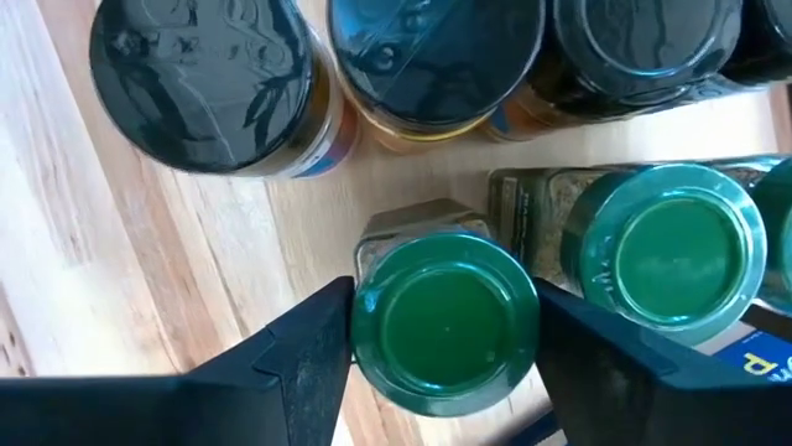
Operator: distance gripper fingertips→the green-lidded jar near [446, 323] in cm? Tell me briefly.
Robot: Approximately 2.2 cm.
